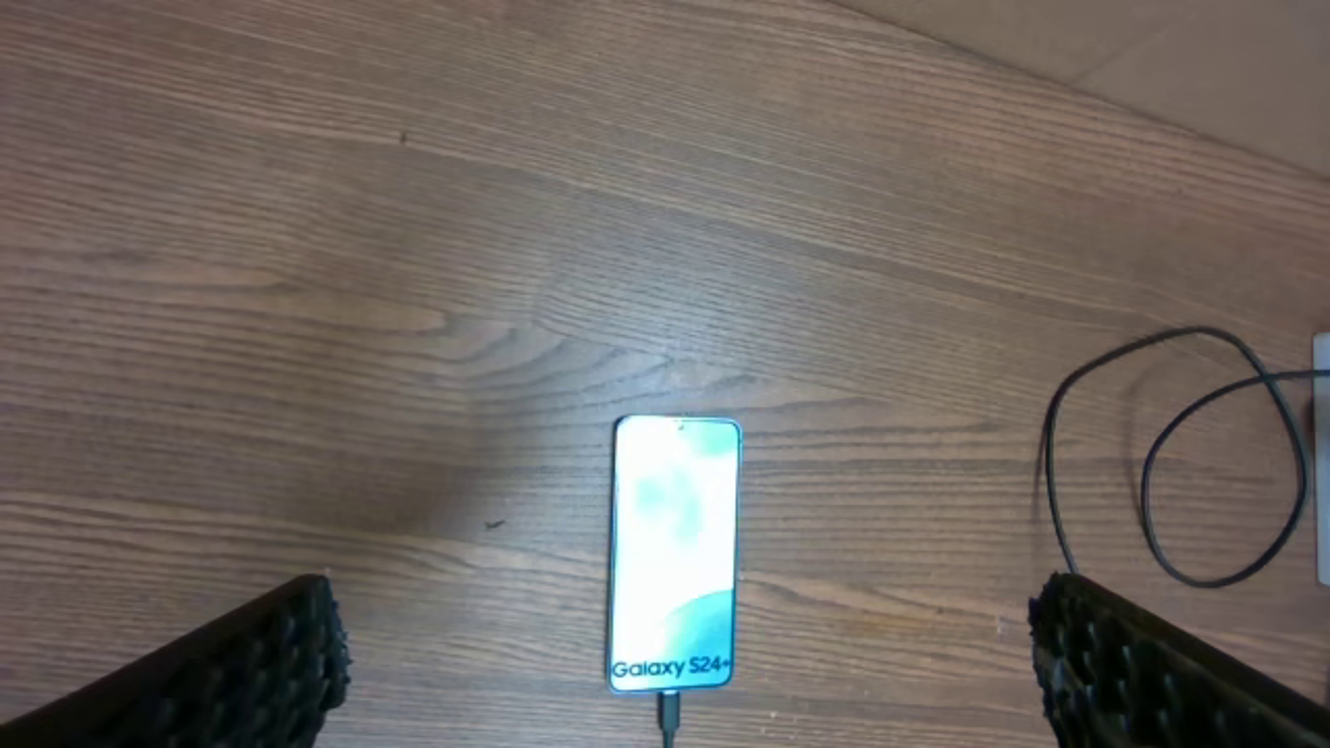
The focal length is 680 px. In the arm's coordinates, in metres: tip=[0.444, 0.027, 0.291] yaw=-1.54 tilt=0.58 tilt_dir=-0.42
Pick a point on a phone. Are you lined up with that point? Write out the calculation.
Phone: at (676, 453)
Spot straight below the gripper: (517, 465)
Offset right in the picture ≈ 0.088 m
Offset up in the picture ≈ 0.006 m
Picture right, in the arm's axes = (cos(yaw), sin(yaw)) = (cos(-1.54), sin(-1.54)) = (0.031, -1.000)
Picture up, in the arm's axes = (-sin(yaw), cos(yaw)) = (1.000, 0.031)
Move = offset right × picture right + offset up × picture up = 0.088 × (0.031, -1.000) + 0.006 × (1.000, 0.031) = (0.009, -0.088) m
Target = tip + move = (0.444, 0.027) + (0.009, -0.088) = (0.453, -0.061) m
Length of the move = √(0.009² + (-0.088)²) = 0.088 m
Lined up (within 0.02 m)? 0.088 ≥ 0.02, so no
